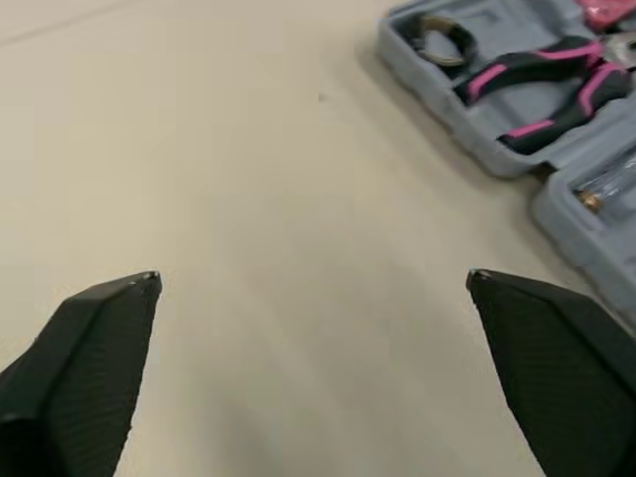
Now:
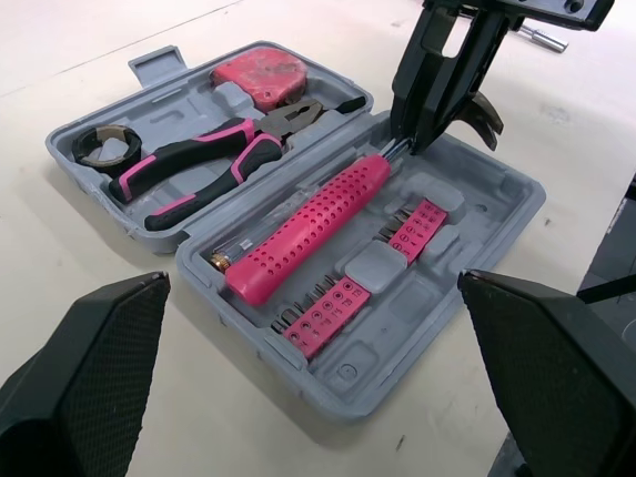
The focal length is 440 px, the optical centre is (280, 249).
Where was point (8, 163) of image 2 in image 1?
[314, 36]
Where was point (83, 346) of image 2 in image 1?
on the gripper
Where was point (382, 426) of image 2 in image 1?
out of view
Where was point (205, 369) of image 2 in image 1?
hidden
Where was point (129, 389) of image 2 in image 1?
on the gripper
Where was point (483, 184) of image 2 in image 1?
out of view
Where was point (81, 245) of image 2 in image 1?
[416, 149]
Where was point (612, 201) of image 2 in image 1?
out of view
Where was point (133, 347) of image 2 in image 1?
on the gripper
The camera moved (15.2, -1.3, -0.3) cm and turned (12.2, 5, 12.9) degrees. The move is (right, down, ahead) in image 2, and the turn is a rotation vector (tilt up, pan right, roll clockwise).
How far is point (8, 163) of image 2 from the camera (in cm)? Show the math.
Same point in image 1: (314, 36)
Lens distortion: small
Corrected for the turn = (314, 36) rotated by (-12.2, -5, -12.9) degrees = (240, 144)
Shift in x = 240 − 8 = 232 px
Pixels from centre = 240 − 280 = -40 px
Depth = (focal length × move right − pixels from centre × move ahead) / shift = (440 × 15.2 − (-40) × (-0.3)) / 232 = (6688 − 12) / 232 = 6676 / 232 = 28.8 cm
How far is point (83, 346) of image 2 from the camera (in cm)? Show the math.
Same point in image 1: it moves with the camera, so can't triangulate
Estimated depth ≈ 6.5 cm
